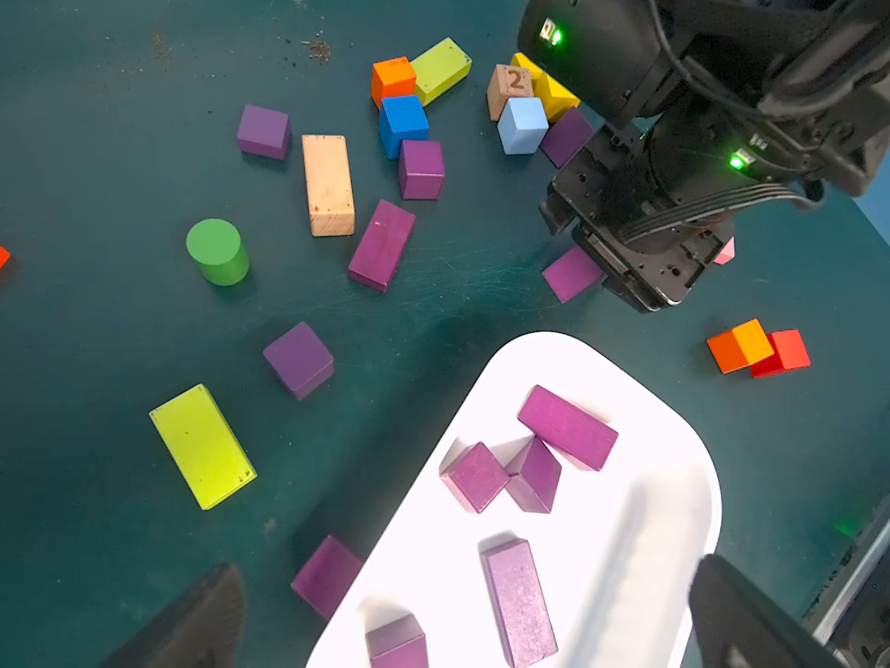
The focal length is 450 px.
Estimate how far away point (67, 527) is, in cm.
23.4
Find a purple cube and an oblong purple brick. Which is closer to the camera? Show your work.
Purple cube: at (297, 355), depth ~ 26.1 cm
Oblong purple brick: at (551, 417), depth ~ 30.1 cm
Comparison: 26.1 < 30.1
Closer to the camera: purple cube
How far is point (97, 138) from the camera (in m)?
0.298
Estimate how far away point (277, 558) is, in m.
0.254
